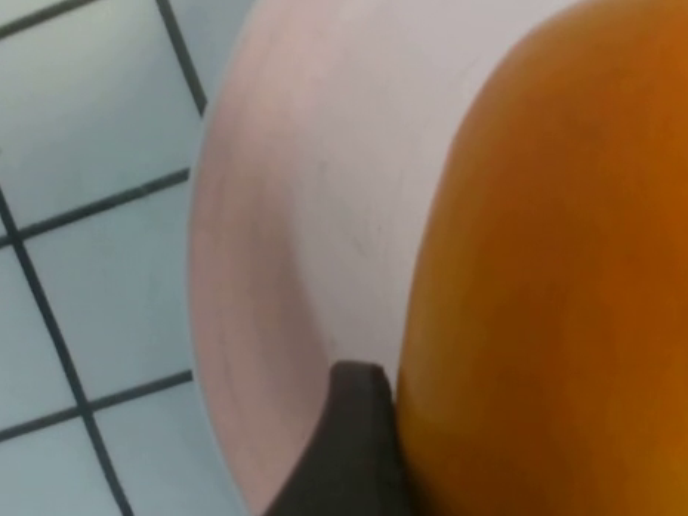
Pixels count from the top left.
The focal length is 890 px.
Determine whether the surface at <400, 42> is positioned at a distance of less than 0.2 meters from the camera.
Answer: yes
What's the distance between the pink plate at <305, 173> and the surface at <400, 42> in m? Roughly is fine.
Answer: 0.03
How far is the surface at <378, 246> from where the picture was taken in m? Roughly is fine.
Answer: 0.18
